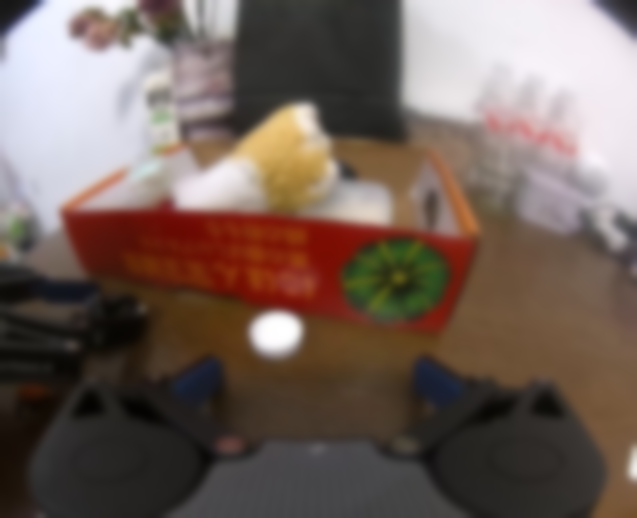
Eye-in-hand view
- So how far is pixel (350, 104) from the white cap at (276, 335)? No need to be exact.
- approx. 0.34 meters
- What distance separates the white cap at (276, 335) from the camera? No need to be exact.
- approx. 0.17 meters
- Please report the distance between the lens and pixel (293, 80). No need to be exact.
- approx. 0.35 meters
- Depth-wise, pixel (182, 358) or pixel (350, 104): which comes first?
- pixel (182, 358)
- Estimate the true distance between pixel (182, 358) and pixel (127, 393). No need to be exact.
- approx. 0.09 meters
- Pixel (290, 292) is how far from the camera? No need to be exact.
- approx. 0.18 meters
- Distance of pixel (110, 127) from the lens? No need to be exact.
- approx. 0.60 meters
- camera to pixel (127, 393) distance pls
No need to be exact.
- approx. 0.07 meters
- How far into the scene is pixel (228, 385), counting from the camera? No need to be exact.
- approx. 0.15 meters
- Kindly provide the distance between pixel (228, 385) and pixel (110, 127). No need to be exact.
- approx. 0.89 meters
